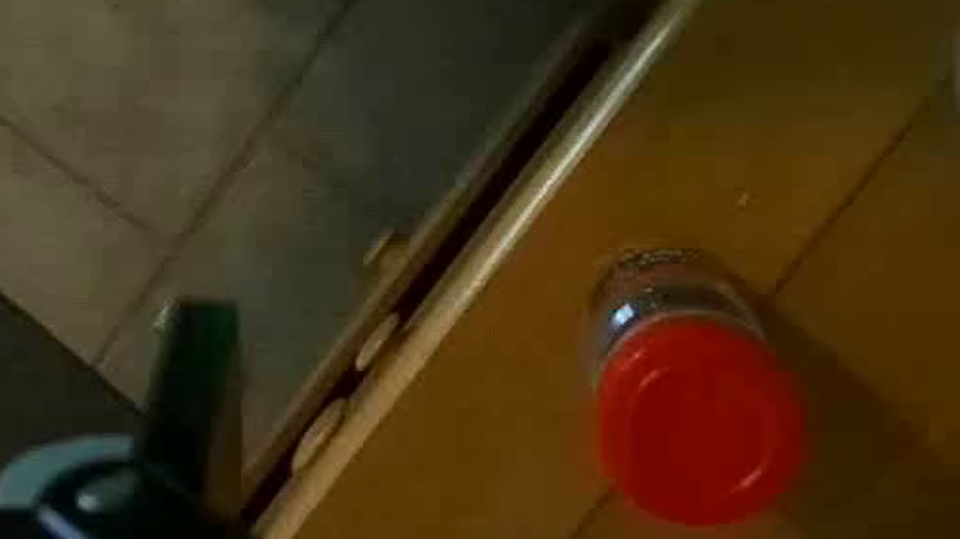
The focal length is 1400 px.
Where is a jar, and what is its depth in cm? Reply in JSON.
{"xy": [700, 432], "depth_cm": 35.3}
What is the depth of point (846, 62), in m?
0.460
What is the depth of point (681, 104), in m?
0.470
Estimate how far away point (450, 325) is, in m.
0.496
